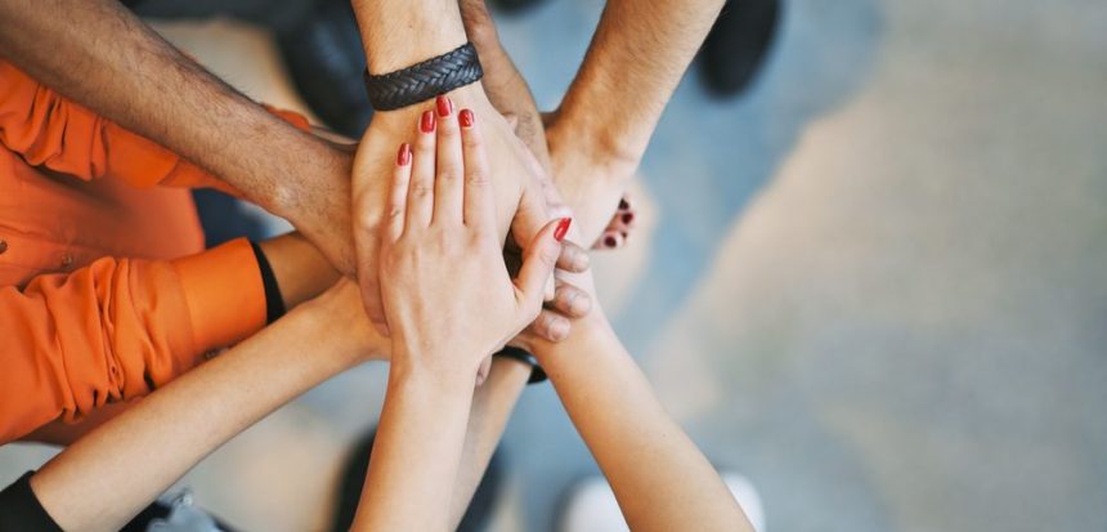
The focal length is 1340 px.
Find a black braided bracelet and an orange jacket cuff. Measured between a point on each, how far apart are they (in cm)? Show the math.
Black braided bracelet: pixel (424, 79), depth ≈ 89.5 cm
Orange jacket cuff: pixel (223, 294), depth ≈ 92.7 cm
Difference across the image ≈ 20.2 cm
Depth difference = 92.7 - 89.5 = 3.2 cm
Total distance = √(difference across the image² + depth difference²) = √(20.2² + 3.2²) = 20.5 cm
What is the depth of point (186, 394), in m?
0.893
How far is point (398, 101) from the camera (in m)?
0.901
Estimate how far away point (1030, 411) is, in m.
1.227
